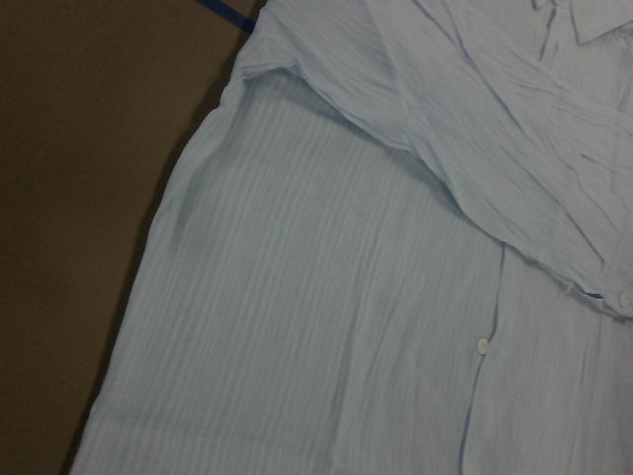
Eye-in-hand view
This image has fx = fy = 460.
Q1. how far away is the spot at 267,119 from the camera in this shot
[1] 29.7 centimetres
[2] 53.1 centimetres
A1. 1

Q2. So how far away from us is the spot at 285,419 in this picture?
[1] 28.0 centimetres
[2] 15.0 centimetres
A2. 1

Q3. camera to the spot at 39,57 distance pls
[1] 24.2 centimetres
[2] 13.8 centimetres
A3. 1

